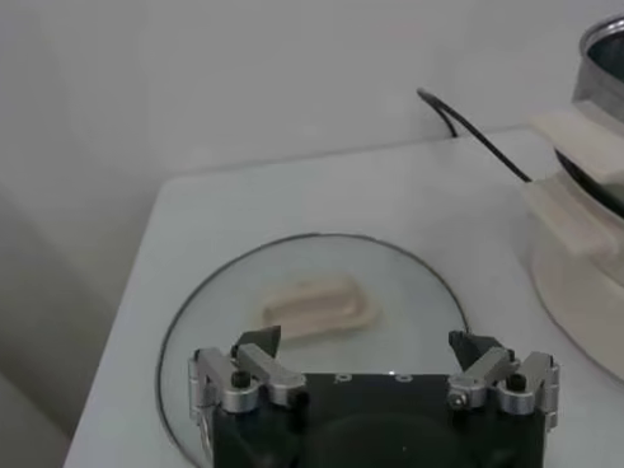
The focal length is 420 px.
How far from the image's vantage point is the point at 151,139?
585 millimetres

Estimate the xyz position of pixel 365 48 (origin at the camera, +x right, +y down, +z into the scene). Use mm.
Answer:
(71, -242, 549)

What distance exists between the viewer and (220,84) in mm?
554

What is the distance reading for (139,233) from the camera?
0.663 meters

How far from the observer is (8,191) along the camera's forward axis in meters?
0.597

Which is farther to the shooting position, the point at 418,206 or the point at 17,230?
the point at 17,230

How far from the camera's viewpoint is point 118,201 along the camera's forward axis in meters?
0.630

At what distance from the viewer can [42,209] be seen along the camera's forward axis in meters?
0.621

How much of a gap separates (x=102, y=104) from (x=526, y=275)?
1.772 feet

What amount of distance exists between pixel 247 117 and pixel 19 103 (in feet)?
0.891

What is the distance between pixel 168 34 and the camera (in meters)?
0.513

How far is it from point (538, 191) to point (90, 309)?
71.2cm

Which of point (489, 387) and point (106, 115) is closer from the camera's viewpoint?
point (489, 387)

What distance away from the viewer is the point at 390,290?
0.403 metres

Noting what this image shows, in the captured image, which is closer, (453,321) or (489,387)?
(489,387)

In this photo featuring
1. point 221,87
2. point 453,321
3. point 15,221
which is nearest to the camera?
point 453,321

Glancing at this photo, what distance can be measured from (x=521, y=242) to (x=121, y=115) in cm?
51.5

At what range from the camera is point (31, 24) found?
0.490 m

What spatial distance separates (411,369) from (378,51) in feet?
1.360

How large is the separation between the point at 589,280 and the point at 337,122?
1.320 ft

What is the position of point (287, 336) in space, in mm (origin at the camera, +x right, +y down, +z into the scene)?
(-19, 85, 351)

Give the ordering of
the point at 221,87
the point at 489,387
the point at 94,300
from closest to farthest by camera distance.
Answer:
the point at 489,387, the point at 221,87, the point at 94,300

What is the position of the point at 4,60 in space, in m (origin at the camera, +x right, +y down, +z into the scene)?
(-0.351, -0.198, 0.507)
